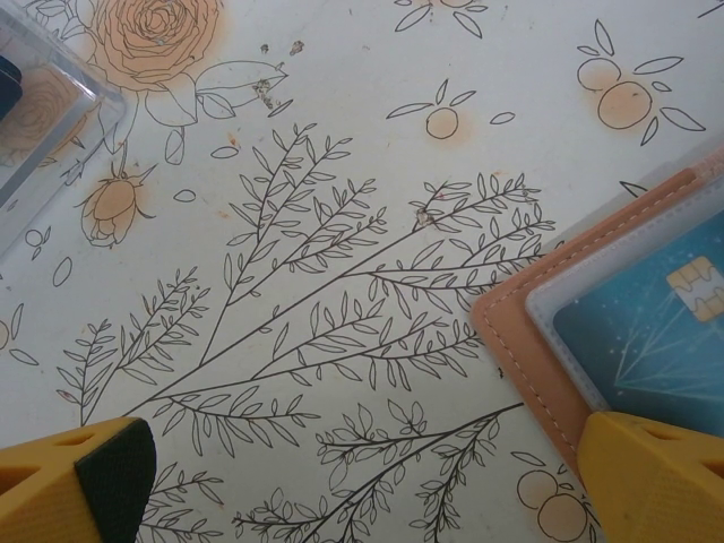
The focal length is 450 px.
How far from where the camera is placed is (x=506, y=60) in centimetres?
11.2

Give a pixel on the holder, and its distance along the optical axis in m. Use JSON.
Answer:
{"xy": [511, 333], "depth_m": 0.100}

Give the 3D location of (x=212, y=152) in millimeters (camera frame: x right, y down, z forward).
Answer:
(-39, -32, 119)

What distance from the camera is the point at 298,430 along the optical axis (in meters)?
0.106

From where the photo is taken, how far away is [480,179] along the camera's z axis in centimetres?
10.8

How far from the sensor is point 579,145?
106mm

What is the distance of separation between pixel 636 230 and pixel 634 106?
0.033 m

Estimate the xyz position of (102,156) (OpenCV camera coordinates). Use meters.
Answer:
(-0.072, -0.032, 0.124)

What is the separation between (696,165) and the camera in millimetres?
98

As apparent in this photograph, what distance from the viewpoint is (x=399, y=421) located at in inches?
4.04

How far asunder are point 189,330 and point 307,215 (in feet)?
0.138

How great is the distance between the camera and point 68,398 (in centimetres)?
11.5

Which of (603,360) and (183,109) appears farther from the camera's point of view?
(183,109)

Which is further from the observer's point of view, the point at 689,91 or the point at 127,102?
the point at 127,102

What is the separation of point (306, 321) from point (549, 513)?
0.068m

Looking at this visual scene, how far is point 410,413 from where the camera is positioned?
0.103 m

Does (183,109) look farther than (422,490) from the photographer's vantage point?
Yes

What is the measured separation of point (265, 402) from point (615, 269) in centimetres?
8.5
